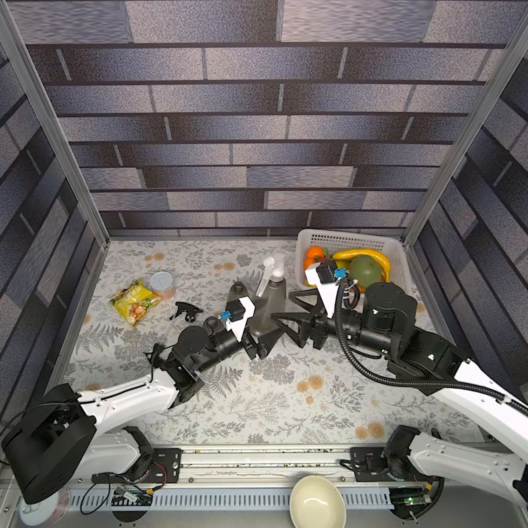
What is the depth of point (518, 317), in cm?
77.9
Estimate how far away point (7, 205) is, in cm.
75.9
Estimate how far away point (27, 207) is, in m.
0.832
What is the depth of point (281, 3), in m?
0.731
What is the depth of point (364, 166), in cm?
104.8
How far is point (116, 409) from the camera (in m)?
0.486
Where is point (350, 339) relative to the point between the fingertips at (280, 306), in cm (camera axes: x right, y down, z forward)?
10.7, 4.7, -8.6
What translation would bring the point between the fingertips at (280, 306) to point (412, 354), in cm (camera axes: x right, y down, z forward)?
17.8, 5.5, -14.7
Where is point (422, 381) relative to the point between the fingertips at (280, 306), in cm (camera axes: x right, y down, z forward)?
18.6, 9.0, -16.2
